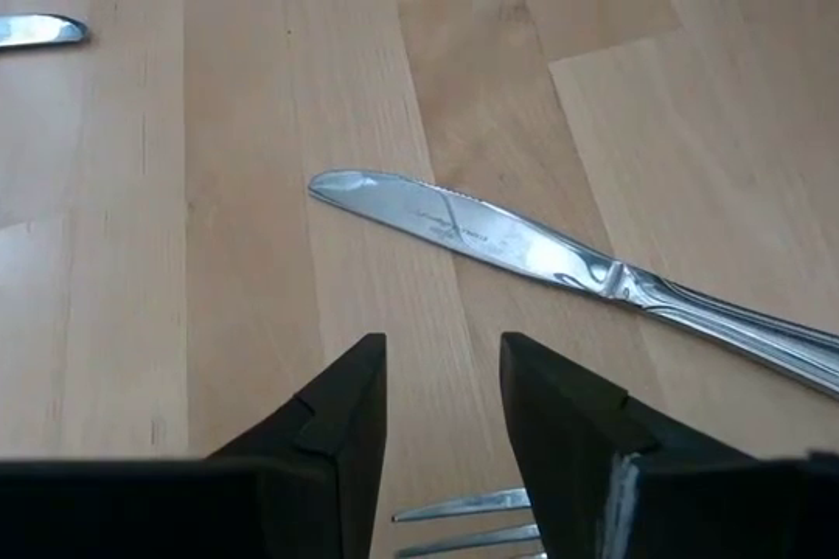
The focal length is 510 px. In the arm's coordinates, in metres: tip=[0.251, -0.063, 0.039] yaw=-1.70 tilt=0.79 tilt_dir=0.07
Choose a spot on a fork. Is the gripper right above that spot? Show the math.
Fork: pixel (510, 499)
Going straight down, the gripper lands at: (459, 396)
Offset right in the picture: about 0.012 m
Offset up in the picture: about -0.027 m
Picture right, in the arm's axes = (cos(yaw), sin(yaw)) = (cos(-1.70), sin(-1.70)) = (-0.129, -0.992)
Picture up, in the arm's axes = (-sin(yaw), cos(yaw)) = (0.992, -0.129)
Move = offset right * picture right + offset up * picture up = 0.012 * (-0.129, -0.992) + (-0.027) * (0.992, -0.129) = (-0.028, -0.008) m
Target = tip + move = (0.251, -0.063) + (-0.028, -0.008) = (0.223, -0.071) m
Distance to move = sqrt((-0.028)^2 + (-0.008)^2) = 0.029 m
Lined up (within 0.02 m)? 0.029 >= 0.02, so no
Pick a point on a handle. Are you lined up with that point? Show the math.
Handle: pixel (830, 362)
Going straight down, the gripper lands at: (459, 396)
Offset right in the picture: about 0.094 m
Offset up in the picture: about 0.005 m
Picture right, in the arm's axes = (cos(yaw), sin(yaw)) = (cos(-1.70), sin(-1.70)) = (-0.129, -0.992)
Picture up, in the arm's axes = (-sin(yaw), cos(yaw)) = (0.992, -0.129)
Move = offset right * picture right + offset up * picture up = 0.094 * (-0.129, -0.992) + 0.005 * (0.992, -0.129) = (-0.007, -0.094) m
Target = tip + move = (0.251, -0.063) + (-0.007, -0.094) = (0.244, -0.157) m
Distance to move = sqrt((-0.007)^2 + (-0.094)^2) = 0.094 m
Lined up (within 0.02 m)? 0.094 >= 0.02, so no
